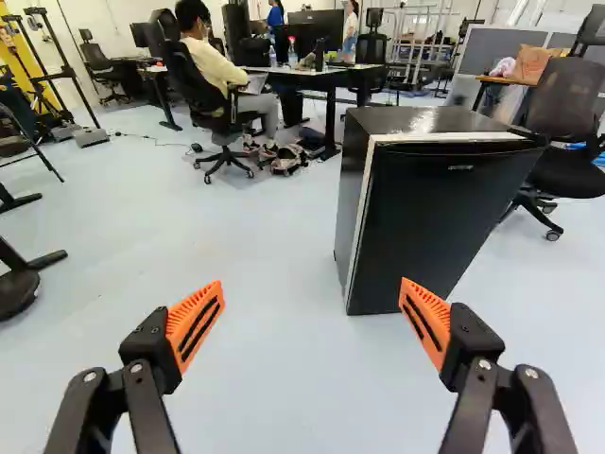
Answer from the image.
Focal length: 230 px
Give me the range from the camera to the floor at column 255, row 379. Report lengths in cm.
86.1 centimeters
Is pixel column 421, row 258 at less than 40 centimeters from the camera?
No
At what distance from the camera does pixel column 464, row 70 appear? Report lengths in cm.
303.0 centimeters
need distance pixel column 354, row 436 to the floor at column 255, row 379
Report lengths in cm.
39.3 centimeters
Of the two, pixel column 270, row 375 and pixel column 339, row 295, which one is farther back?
Pixel column 339, row 295
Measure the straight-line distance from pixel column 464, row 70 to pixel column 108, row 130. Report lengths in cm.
525.2 centimeters
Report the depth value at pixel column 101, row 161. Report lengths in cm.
248.3 centimeters
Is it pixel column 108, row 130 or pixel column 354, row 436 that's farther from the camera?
Pixel column 108, row 130
